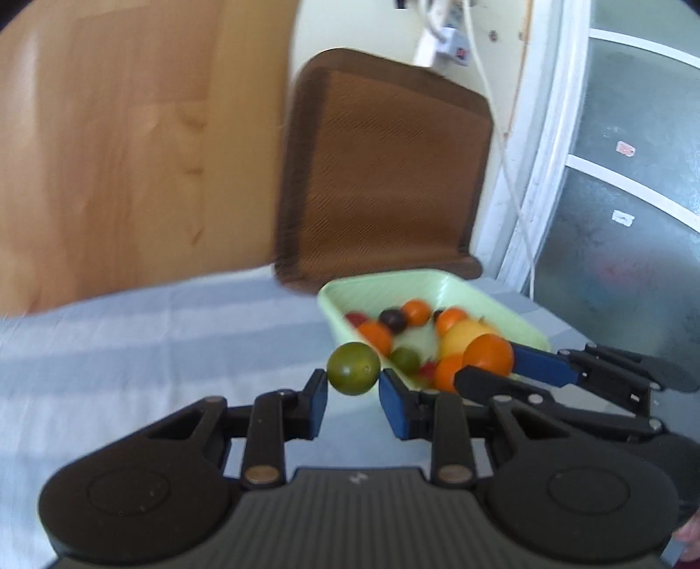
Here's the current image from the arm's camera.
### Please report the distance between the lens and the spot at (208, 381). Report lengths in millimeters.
roughly 236 millimeters

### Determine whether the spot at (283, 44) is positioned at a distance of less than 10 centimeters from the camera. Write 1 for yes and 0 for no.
0

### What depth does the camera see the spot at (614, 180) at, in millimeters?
roughly 389 millimeters

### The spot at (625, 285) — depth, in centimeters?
roughly 41.3 centimeters

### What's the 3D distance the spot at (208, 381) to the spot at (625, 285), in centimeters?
roughly 60.3 centimeters

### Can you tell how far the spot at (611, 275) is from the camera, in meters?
roughly 0.434 meters

